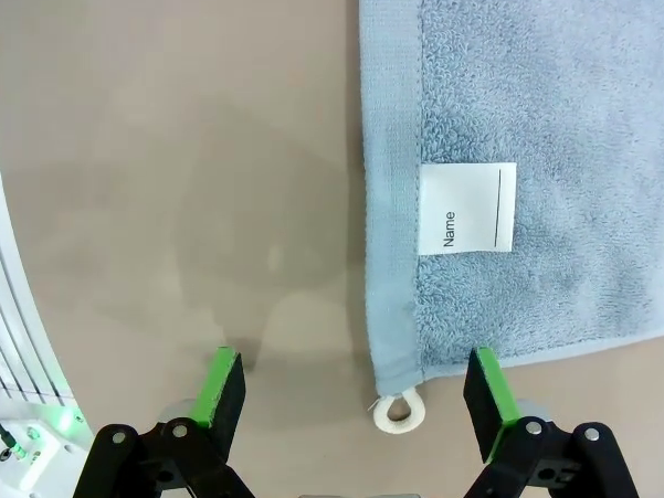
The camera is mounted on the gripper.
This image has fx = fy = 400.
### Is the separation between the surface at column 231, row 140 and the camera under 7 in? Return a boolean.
True

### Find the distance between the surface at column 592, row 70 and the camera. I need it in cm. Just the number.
11.0

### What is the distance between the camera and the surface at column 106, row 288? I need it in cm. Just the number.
13.4

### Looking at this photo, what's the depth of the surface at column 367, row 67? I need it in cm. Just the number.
11.0

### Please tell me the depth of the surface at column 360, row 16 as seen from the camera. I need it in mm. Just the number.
104

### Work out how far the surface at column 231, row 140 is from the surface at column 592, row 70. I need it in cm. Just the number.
12.7

